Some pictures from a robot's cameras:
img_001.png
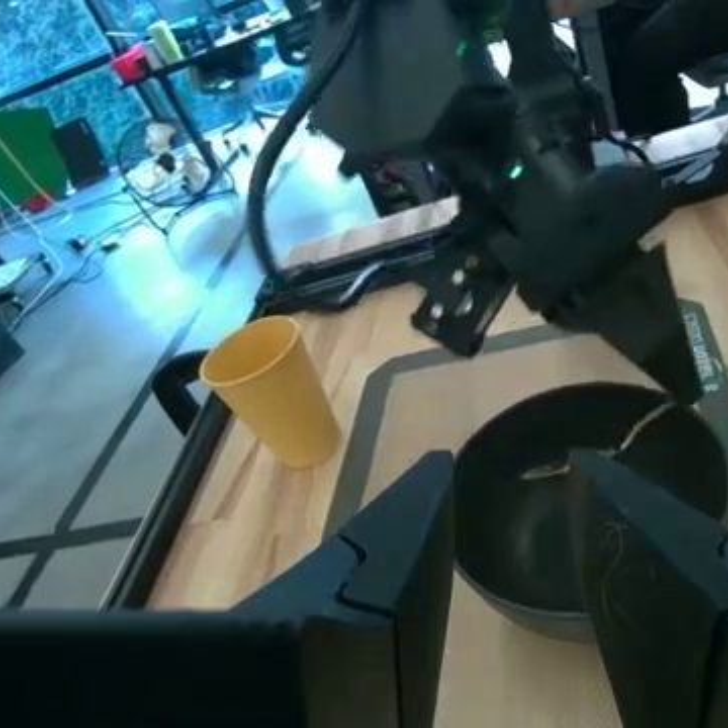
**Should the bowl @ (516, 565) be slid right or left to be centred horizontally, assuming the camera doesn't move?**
left

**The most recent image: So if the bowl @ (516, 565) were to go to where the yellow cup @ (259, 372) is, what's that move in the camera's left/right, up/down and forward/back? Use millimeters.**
178 mm left, 113 mm up and 89 mm forward

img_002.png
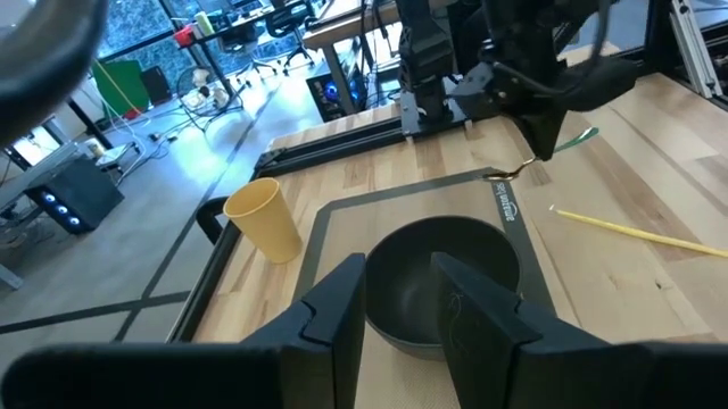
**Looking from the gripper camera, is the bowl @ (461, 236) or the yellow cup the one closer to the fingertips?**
the bowl

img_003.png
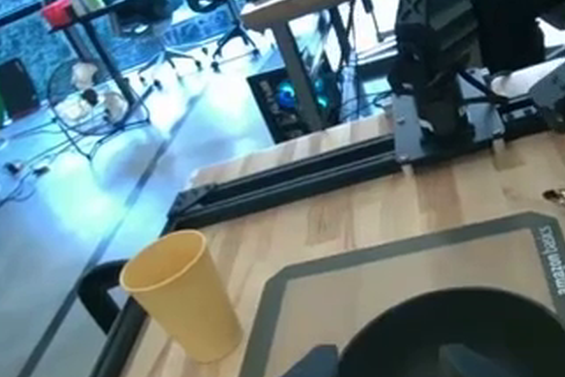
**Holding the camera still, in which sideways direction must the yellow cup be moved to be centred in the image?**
right

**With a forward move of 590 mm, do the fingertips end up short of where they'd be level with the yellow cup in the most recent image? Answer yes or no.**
no

